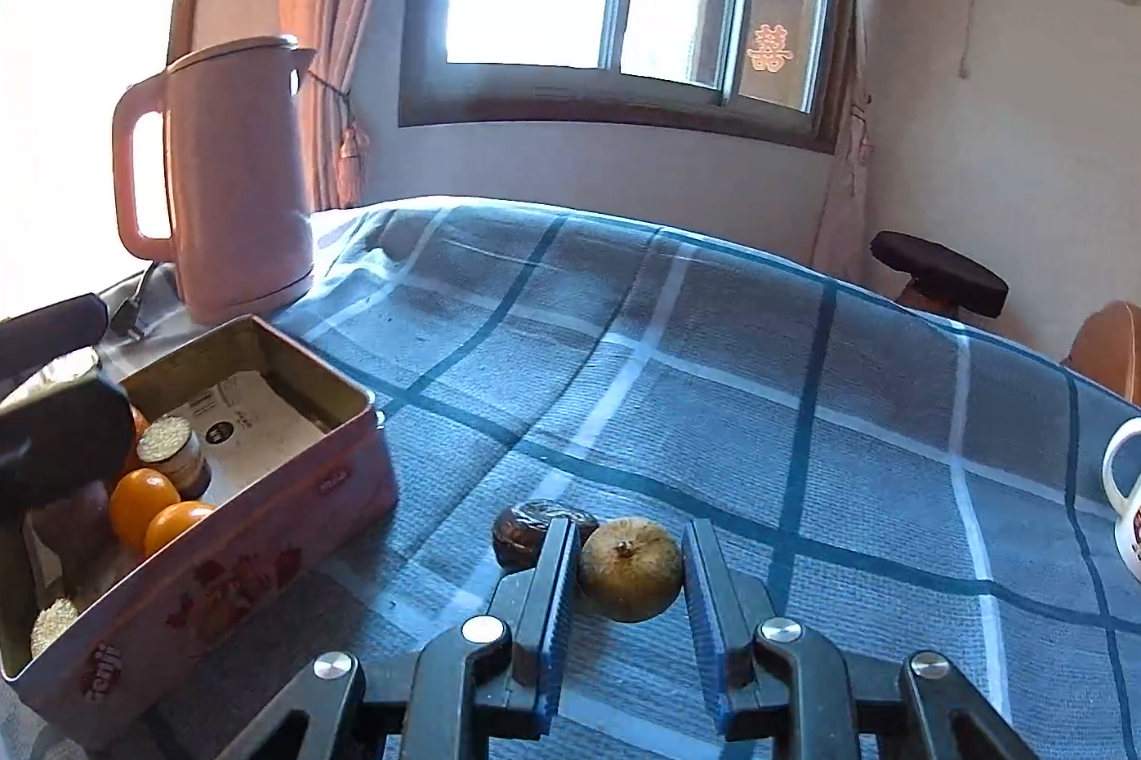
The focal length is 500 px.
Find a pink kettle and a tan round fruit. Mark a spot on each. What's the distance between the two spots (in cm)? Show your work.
Pink kettle: at (236, 245), depth ≈ 29.4 cm
Tan round fruit: at (630, 565), depth ≈ 10.9 cm
Gap in the image plane ≈ 34.9 cm
Depth gap = 29.4 - 10.9 = 18.5 cm
Total distance = √(gap in the image plane² + depth gap²) = √(34.9² + 18.5²) = 39.5 cm
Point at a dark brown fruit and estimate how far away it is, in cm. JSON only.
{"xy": [522, 525], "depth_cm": 16.0}
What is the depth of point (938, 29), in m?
1.501
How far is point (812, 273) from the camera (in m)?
0.332
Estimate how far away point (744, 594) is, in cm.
9.1
